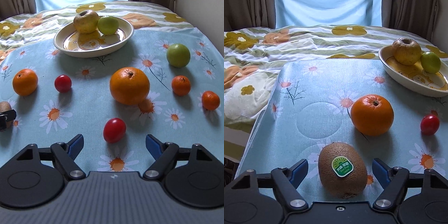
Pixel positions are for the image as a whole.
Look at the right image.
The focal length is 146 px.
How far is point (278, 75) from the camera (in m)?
0.262
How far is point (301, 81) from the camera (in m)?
0.270
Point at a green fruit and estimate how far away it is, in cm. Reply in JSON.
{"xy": [431, 62], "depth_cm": 25.7}
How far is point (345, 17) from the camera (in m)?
1.181
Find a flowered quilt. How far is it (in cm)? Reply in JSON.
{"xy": [235, 71], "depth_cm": 64.0}
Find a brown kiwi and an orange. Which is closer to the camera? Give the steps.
Brown kiwi: at (342, 169), depth ≈ 13.2 cm
Orange: at (372, 115), depth ≈ 16.8 cm
Depths: 13.2 < 16.8
Answer: brown kiwi
